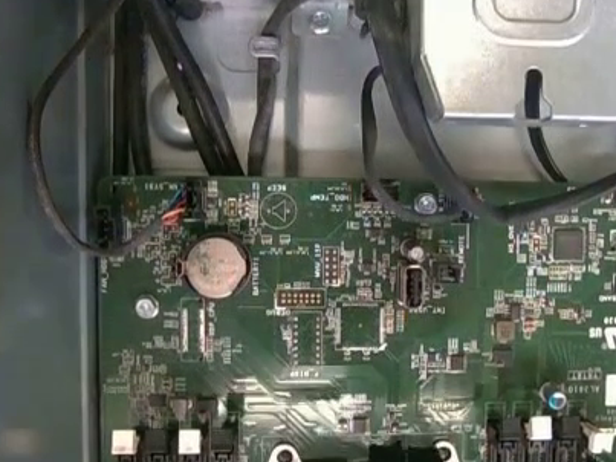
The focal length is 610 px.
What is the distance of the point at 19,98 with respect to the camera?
163mm

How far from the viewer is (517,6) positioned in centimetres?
12.5

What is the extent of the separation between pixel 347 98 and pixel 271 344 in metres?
0.09

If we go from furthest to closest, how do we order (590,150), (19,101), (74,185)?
(590,150), (74,185), (19,101)

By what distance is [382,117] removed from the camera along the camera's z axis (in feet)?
0.73

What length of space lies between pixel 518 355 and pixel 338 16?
139mm

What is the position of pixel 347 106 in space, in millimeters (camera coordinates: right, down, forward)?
(15, -46, 224)

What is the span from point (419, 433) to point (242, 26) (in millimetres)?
160

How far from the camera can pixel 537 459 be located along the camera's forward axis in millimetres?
209

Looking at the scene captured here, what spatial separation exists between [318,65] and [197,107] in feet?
0.15

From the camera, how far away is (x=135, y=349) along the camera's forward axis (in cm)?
21.4

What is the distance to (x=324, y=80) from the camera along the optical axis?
224 millimetres

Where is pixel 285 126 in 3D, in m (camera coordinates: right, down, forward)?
(-0.008, -0.038, 0.225)

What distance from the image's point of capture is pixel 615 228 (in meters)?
0.21

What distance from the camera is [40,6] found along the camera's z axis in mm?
173

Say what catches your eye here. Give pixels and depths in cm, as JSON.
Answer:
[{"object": "motherboard", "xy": [494, 387], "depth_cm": 21.2}]

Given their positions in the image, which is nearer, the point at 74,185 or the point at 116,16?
the point at 74,185

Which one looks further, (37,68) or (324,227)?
(324,227)
